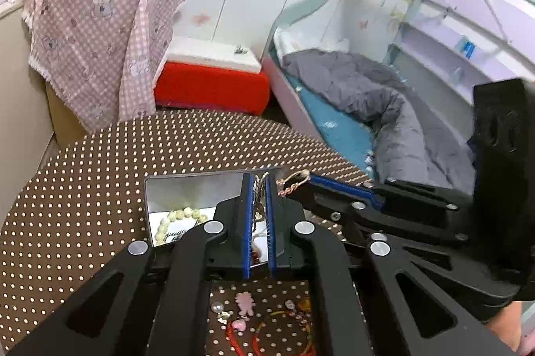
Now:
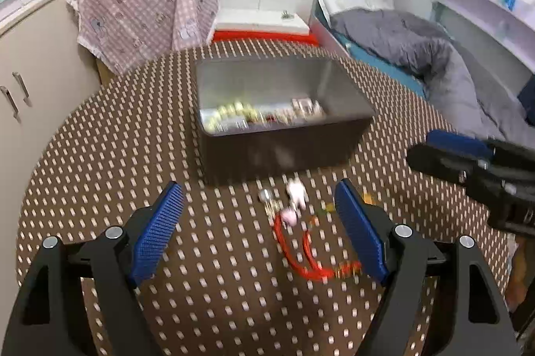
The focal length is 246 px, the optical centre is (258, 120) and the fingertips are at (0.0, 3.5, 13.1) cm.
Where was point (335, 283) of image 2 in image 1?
out of view
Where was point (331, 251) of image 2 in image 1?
[277, 348]
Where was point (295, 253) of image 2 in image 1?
[245, 351]
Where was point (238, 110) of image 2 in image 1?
[187, 213]
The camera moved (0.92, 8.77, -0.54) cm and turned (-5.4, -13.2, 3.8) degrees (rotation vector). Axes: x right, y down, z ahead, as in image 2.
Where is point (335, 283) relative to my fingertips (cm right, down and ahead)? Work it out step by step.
In image 1: out of view, so can't triangulate
Depth by eye ≈ 14.1 cm
Right of the camera ≈ 5.5 cm
Down from the camera ≈ 11.7 cm
From the fingertips = (right, down, depth) - fingertips = (5.5, 11.7, 14.1) - (0.0, 3.5, 13.1) = (5.5, 8.2, 1.0) cm
Is that point where the fingertips would close? no
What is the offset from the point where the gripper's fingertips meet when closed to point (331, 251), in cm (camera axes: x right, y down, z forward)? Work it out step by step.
In image 1: (277, 348)
Lens distortion: too large to triangulate
Depth by eye ≈ 16.0 cm
Right of the camera ≈ 5.6 cm
Down from the camera ≈ 10.0 cm
From the fingertips = (right, down, depth) - fingertips = (5.6, 10.0, 16.0) - (0.0, 3.5, 13.1) = (5.6, 6.5, 2.9) cm
Is that point where the fingertips would close? no
